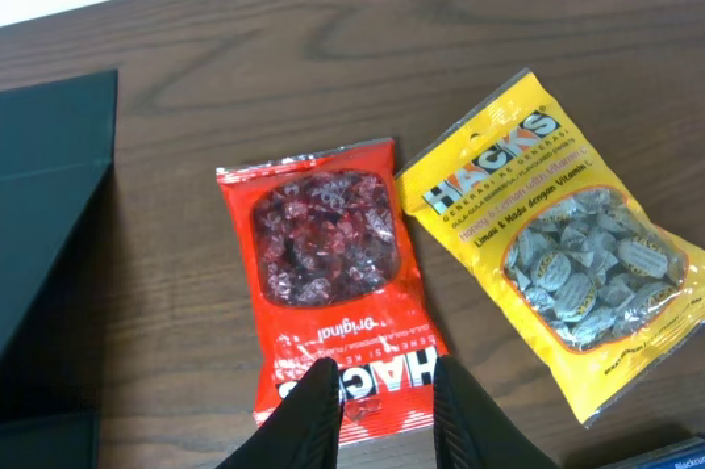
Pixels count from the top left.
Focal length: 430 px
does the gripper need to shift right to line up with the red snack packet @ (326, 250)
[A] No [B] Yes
[A] No
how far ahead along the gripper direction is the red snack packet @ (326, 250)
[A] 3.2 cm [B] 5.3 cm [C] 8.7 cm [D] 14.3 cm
[D] 14.3 cm
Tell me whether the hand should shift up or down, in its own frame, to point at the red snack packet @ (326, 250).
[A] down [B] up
[A] down
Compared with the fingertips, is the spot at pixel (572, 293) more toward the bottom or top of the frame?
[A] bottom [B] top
[B] top
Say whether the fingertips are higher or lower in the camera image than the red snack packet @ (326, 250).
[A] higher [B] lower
[B] lower
